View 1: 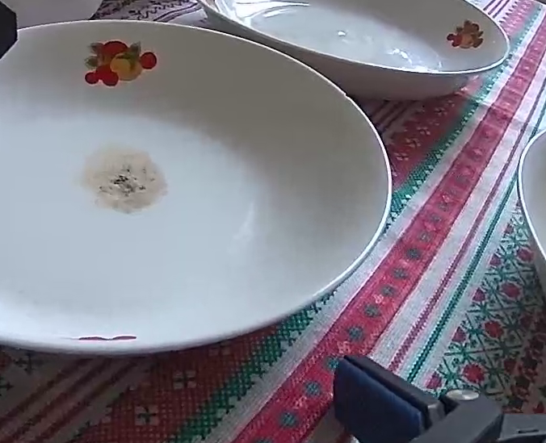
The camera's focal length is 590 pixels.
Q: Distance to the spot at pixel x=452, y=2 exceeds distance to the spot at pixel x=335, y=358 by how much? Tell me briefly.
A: About 19 cm.
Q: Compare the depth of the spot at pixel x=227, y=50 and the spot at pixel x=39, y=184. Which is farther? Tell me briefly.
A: I'd go with the spot at pixel x=227, y=50.
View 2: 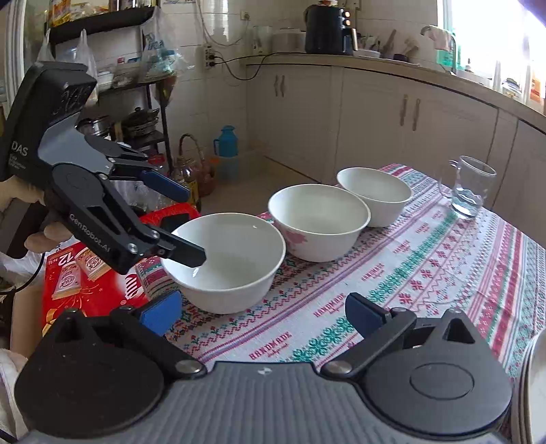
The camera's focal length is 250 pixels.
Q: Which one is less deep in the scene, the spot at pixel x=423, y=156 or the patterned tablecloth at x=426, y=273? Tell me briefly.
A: It's the patterned tablecloth at x=426, y=273.
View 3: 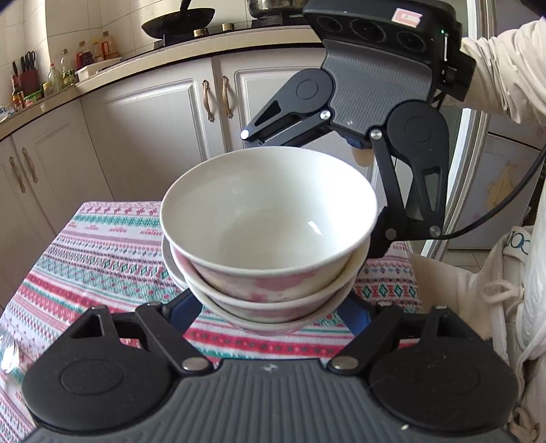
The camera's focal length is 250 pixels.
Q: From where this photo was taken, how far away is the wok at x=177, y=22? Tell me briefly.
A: It's 66 cm away.
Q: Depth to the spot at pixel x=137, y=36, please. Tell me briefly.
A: I'd estimate 94 cm.
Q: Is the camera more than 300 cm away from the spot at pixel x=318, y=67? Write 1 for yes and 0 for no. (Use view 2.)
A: 0
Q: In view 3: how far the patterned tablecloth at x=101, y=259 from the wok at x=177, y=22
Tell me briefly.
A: Close to 88 cm.
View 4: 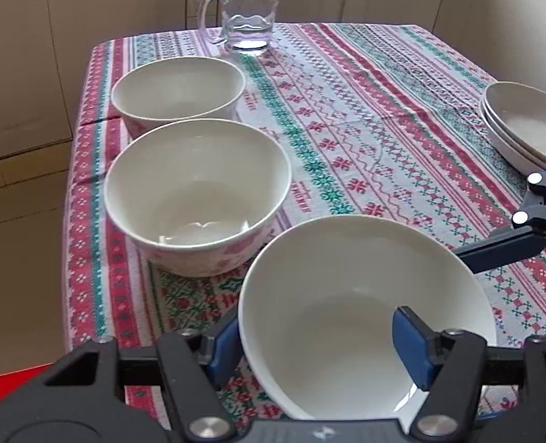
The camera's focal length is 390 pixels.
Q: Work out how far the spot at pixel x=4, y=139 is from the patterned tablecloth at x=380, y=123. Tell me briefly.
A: Looks like 111 cm.
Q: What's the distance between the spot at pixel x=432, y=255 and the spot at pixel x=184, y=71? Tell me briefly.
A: I get 27 cm.
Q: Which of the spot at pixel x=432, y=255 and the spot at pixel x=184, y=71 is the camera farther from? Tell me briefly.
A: The spot at pixel x=184, y=71 is more distant.
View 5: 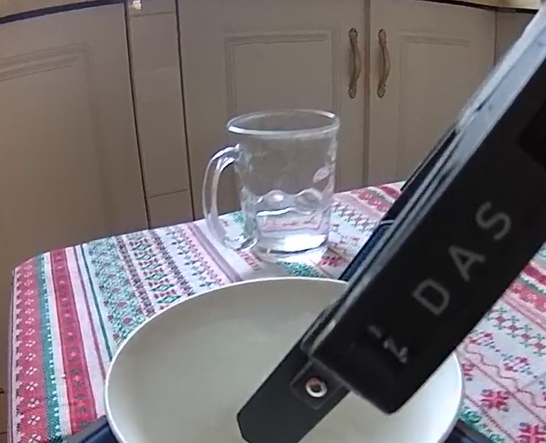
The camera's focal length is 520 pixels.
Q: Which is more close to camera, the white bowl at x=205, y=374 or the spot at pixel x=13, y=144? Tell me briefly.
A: The white bowl at x=205, y=374 is closest.
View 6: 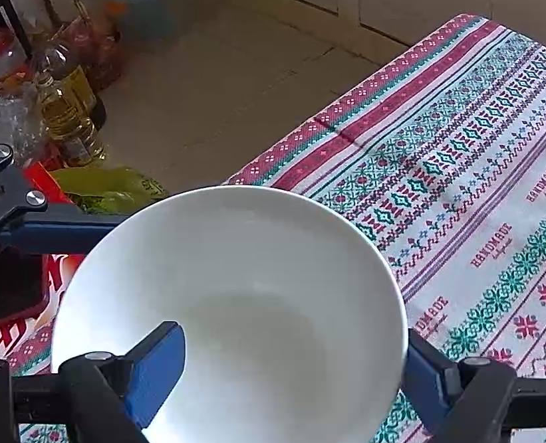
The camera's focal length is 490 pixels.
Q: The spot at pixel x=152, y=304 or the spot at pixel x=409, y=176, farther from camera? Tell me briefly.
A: the spot at pixel x=409, y=176
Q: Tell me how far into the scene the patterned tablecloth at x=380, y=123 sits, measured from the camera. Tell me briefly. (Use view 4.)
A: Approximately 37 cm.
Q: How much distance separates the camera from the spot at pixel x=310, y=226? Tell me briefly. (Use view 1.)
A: 19 cm from the camera.
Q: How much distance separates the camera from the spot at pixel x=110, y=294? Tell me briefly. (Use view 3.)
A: 27 cm from the camera.
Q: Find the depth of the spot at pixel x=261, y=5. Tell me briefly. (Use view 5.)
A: Roughly 88 cm.
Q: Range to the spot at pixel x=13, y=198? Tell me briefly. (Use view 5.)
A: Roughly 81 cm from the viewpoint.
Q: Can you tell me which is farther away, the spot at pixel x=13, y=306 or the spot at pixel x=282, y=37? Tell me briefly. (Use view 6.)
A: The spot at pixel x=282, y=37, I'd say.
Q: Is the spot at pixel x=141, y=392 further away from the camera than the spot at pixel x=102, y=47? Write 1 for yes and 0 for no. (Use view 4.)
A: 0
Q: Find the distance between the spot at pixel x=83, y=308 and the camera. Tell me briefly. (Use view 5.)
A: Approximately 33 cm.
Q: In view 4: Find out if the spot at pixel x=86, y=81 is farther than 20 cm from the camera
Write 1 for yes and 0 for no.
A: 1
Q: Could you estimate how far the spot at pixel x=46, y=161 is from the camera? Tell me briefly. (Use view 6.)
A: Approximately 108 cm.
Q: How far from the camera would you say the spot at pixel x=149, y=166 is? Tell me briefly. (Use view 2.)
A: Close to 24 cm.
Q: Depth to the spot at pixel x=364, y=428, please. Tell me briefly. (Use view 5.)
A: About 17 cm from the camera.
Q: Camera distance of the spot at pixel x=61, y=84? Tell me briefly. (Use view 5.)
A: It's about 79 cm away.
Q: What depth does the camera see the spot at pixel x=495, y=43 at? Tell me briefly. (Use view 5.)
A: 112 cm.
